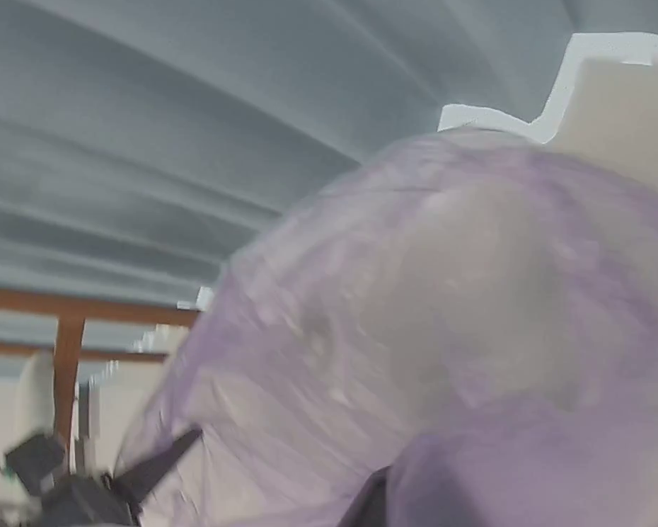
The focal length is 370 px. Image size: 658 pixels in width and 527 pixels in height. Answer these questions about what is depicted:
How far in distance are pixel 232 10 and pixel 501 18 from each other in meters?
0.251

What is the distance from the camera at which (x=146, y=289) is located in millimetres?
854

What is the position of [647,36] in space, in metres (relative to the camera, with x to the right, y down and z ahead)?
(0.347, -0.274, 0.278)

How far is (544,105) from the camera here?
37.2cm

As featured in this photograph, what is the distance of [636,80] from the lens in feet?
1.009

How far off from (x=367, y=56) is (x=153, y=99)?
253 millimetres

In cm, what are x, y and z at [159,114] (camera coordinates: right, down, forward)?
(-20.4, -17.3, 41.0)

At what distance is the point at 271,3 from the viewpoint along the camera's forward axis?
1.051ft

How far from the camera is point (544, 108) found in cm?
37.7

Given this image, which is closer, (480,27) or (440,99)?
(480,27)

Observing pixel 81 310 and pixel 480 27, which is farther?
pixel 81 310

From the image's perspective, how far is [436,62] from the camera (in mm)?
386

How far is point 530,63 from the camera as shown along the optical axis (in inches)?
13.05

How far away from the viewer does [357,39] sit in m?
0.386

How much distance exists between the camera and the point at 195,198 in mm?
514

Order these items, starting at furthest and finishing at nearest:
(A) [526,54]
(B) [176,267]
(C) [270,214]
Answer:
1. (B) [176,267]
2. (C) [270,214]
3. (A) [526,54]

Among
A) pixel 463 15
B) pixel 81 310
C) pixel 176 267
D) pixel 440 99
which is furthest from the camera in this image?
pixel 176 267

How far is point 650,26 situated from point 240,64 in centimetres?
43.4

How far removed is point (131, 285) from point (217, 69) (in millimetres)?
674

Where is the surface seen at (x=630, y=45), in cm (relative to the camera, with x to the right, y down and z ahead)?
(35.0, -27.9, 30.9)

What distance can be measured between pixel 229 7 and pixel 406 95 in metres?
0.243

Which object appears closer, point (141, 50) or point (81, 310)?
point (141, 50)

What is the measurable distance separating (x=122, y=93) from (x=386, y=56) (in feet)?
1.016
